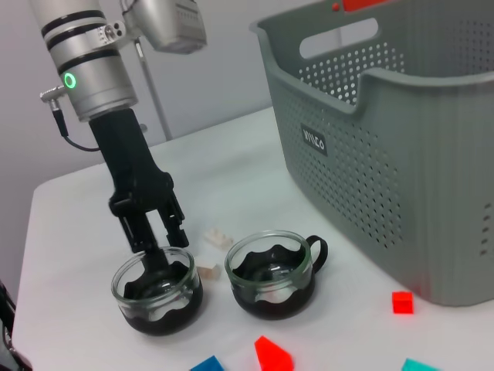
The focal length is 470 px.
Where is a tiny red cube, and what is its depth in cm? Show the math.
Pixel: (402, 299)
Edge pixels: (402, 292), (402, 313)
Span in pixels = 313 - 292 = 21 px
Physical span ≈ 1.8 cm
Distance from the camera = focal length × physical span / span in pixels = 470 × 1.8 / 21 = 40.3 cm
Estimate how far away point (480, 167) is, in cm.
30.2
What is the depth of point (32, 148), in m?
0.801
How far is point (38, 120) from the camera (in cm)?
78.2
